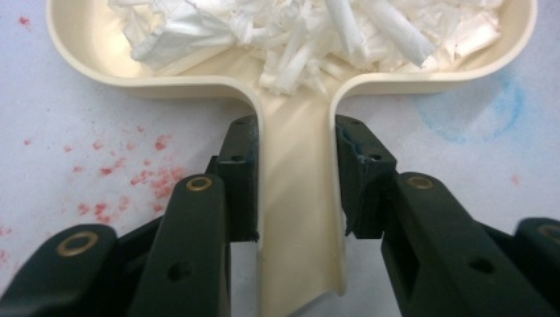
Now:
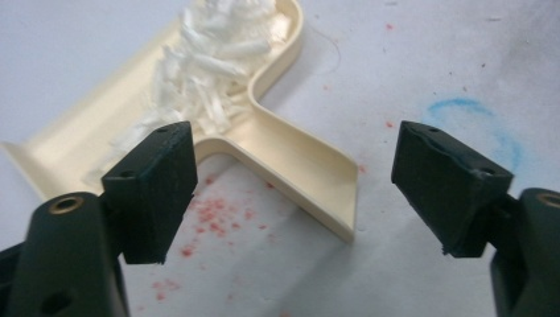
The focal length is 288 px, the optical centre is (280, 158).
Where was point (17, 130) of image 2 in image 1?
out of view
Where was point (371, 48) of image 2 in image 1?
out of view
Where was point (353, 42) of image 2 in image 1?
out of view
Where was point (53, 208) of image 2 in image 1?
on the gripper
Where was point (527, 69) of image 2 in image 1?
out of view
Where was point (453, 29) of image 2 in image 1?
out of view
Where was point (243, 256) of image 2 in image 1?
hidden
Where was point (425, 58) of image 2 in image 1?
out of view
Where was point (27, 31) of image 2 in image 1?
out of view
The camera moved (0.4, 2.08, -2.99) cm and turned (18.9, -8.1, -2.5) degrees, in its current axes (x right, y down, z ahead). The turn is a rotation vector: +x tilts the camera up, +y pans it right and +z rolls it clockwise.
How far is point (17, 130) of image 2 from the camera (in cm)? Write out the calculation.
In image 1: out of view, so can't triangulate
Depth ≈ 18.5 cm
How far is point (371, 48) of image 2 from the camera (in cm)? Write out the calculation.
In image 1: out of view, so can't triangulate
Depth ≈ 17.3 cm
